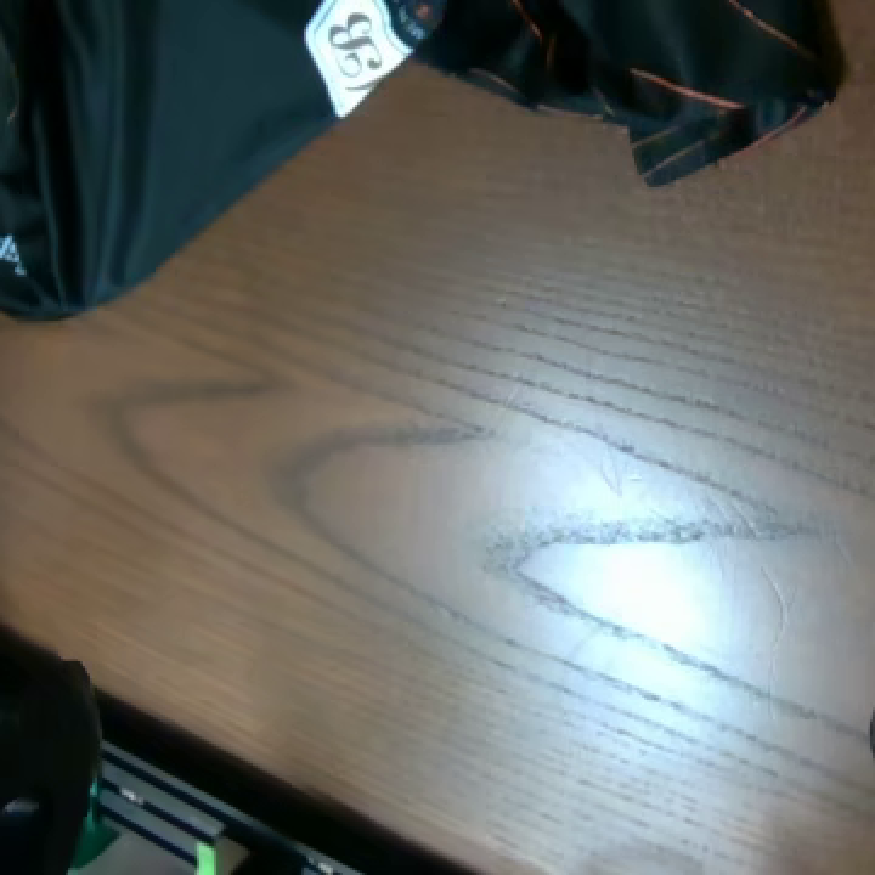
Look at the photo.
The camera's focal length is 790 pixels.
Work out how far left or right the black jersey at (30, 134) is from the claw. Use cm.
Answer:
17.6 cm left
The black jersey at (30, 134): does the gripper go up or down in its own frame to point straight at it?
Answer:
up
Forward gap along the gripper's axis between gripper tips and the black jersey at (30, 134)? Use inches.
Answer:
about 9.9 in
